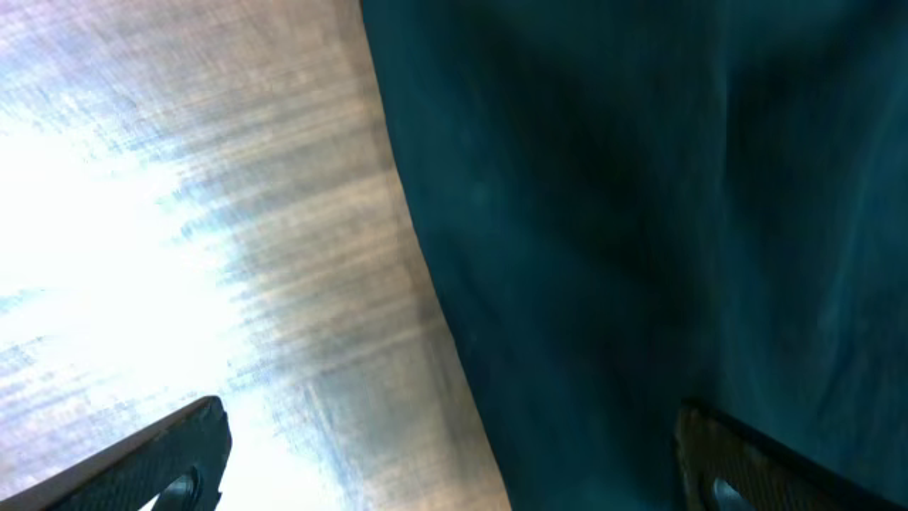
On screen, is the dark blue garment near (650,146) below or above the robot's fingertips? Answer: above
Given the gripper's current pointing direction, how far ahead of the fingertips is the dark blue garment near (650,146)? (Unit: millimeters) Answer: 67
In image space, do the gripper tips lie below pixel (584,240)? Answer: yes
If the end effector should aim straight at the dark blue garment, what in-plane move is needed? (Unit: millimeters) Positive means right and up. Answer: (59, 41)
